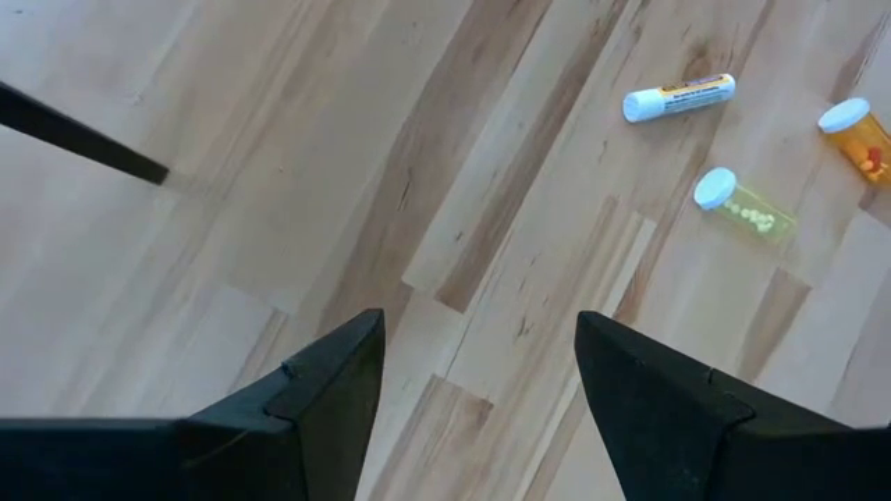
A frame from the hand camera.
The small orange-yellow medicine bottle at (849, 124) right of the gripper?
Yes.

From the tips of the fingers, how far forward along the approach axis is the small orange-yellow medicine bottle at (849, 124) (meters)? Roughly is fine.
0.22 m.

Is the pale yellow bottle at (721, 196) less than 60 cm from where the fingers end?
Yes.

